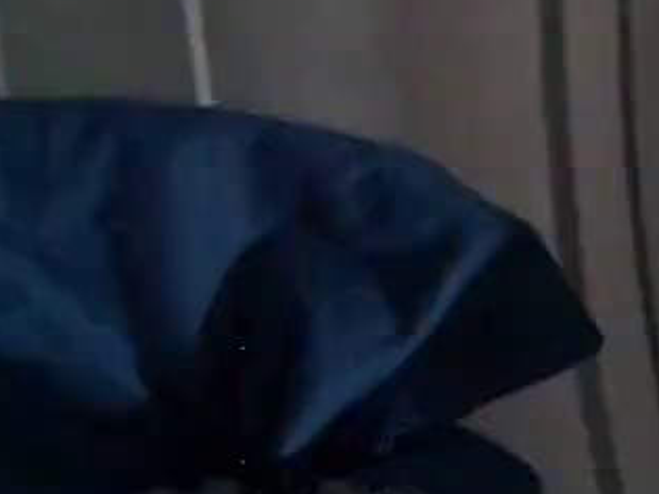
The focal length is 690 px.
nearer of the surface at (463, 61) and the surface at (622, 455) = surface at (463, 61)
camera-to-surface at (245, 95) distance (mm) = 170
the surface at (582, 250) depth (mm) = 190
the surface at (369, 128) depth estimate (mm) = 175
